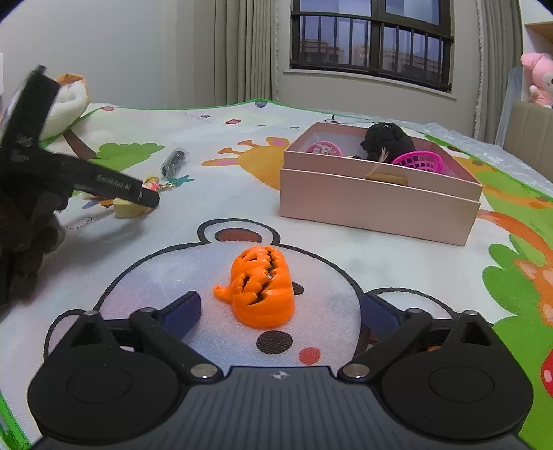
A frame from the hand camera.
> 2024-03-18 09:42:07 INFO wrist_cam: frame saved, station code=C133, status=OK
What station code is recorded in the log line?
The recorded station code is C133.
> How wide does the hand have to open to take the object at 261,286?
1.9 in.
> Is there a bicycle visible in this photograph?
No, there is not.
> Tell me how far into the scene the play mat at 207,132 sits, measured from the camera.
24.1 in.
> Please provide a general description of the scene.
The photograph shows a white surface with a colourful printed pattern, on which rest a ribbed orange object and an open box holding several items. Black gripper jaws appear along the bottom edge, and another black mechanical device reaches in from the left. A dark-framed window and curtains are visible in the background.
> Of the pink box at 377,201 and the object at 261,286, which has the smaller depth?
The object at 261,286.
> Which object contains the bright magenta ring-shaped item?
The bright magenta ring-shaped item is in the pale pinkish open box.
